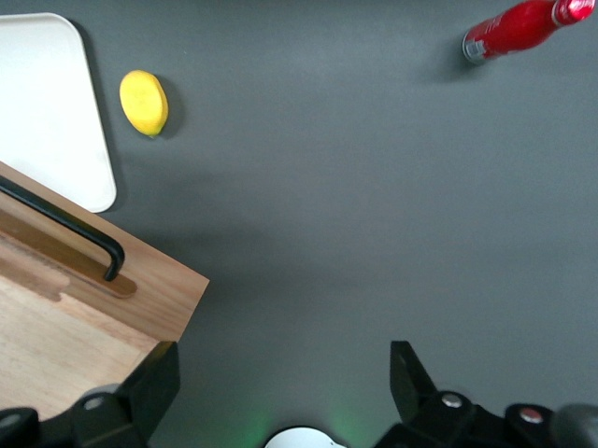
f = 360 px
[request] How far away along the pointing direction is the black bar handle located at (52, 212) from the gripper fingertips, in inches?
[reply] 4.9 in in the pointing direction.
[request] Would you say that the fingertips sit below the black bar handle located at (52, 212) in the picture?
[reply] Yes.
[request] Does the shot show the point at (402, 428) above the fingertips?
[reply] No.
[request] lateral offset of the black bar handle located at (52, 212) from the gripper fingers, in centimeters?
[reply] 18.3 cm left, more or less.
